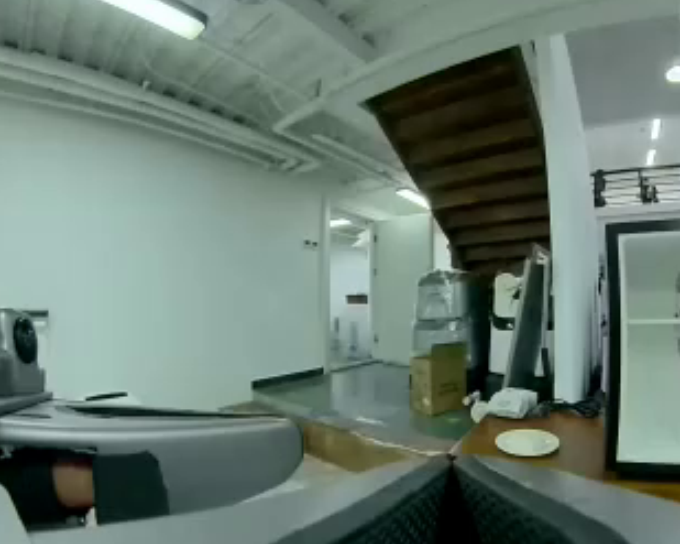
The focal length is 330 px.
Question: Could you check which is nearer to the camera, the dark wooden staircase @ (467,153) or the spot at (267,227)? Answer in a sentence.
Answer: The nearer one is the dark wooden staircase @ (467,153).

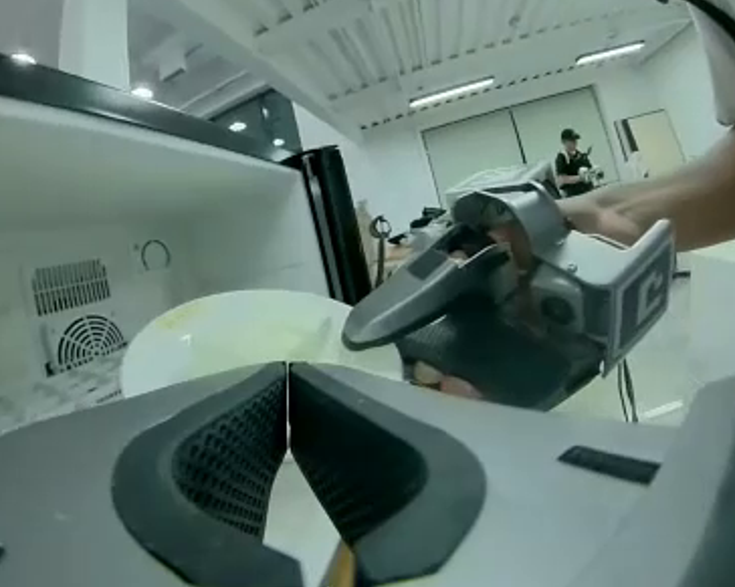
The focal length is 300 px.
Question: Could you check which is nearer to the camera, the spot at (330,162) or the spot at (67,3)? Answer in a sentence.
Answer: The nearer one is the spot at (330,162).

